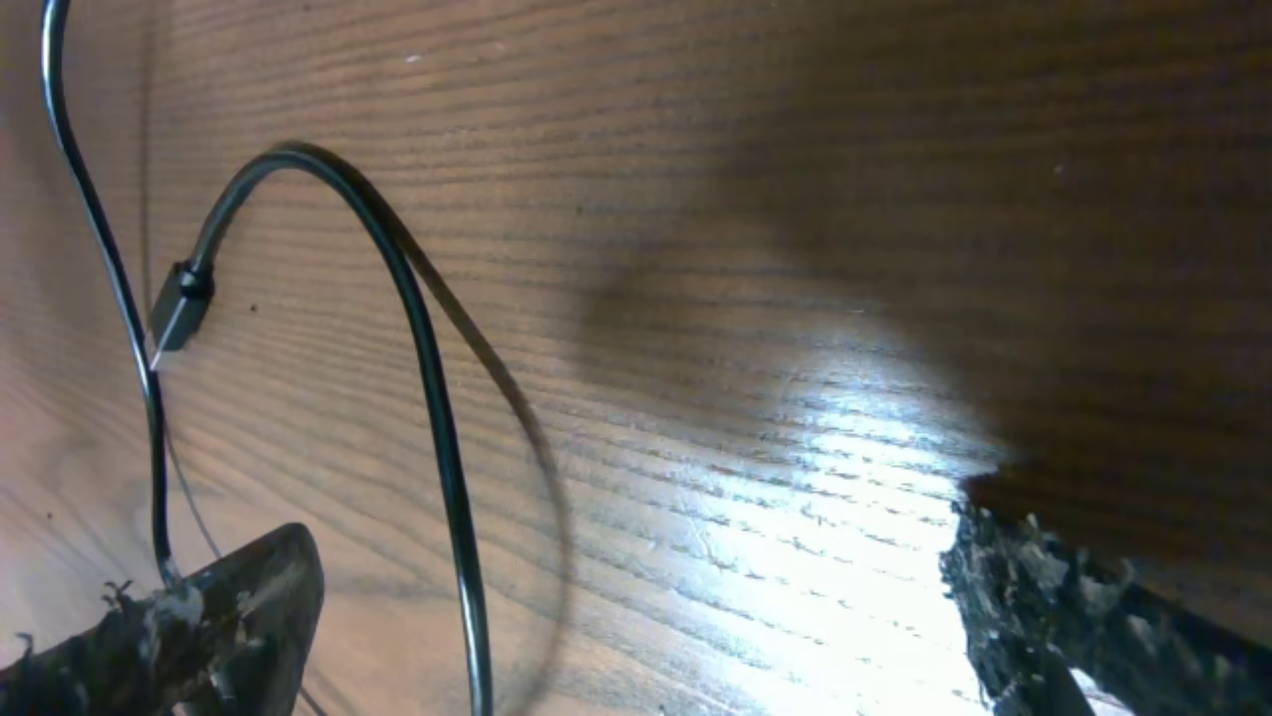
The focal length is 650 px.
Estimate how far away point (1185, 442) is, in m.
0.079
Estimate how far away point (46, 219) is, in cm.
25.8
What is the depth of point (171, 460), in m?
0.246
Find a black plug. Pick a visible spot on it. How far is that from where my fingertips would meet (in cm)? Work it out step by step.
Where the fingertips would meet: at (628, 592), depth: about 9.5 cm
Black plug: at (183, 301), depth: about 19.5 cm
Forward = object depth - fingertip depth = 19.5 - 9.5 = 10.0 cm
Right of the fingertips: about -13.6 cm
Down from the fingertips: about -5.1 cm
Distance = sqrt(forward^2 + right^2 + down^2) = sqrt(10.0^2 + (-13.6)^2 + (-5.1)^2) = 17.6 cm
